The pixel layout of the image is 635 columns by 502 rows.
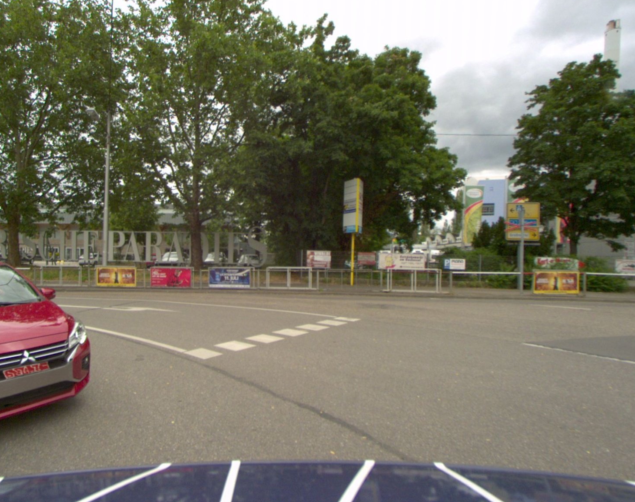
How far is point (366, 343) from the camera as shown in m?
7.37

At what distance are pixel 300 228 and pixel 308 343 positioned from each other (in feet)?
49.3

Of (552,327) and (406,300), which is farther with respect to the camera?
(406,300)

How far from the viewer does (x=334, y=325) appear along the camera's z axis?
8.97 metres

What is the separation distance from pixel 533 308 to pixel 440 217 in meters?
9.48

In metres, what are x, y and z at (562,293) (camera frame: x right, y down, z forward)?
(9.03, 1.68, 17.44)

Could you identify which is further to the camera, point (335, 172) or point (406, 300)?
point (335, 172)

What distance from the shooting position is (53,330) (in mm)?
3436

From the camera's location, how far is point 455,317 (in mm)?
11120

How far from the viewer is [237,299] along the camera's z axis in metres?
14.3

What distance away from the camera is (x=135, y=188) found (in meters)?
18.7

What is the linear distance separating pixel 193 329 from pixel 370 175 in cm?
1429

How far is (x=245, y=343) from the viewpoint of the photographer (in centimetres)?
692

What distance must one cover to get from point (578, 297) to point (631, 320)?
6141mm

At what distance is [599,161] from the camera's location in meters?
21.3

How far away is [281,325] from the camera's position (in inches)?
343

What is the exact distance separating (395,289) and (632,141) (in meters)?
11.9

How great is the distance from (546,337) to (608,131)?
16539mm

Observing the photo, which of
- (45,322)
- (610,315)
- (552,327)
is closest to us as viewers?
(45,322)

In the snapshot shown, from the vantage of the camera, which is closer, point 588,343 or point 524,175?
point 588,343

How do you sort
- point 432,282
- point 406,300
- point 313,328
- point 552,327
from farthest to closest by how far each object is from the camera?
point 432,282 → point 406,300 → point 552,327 → point 313,328

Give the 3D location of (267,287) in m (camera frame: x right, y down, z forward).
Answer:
(-2.32, 1.62, 17.22)

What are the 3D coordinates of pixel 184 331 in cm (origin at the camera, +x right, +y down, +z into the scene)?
(-275, 164, 763)
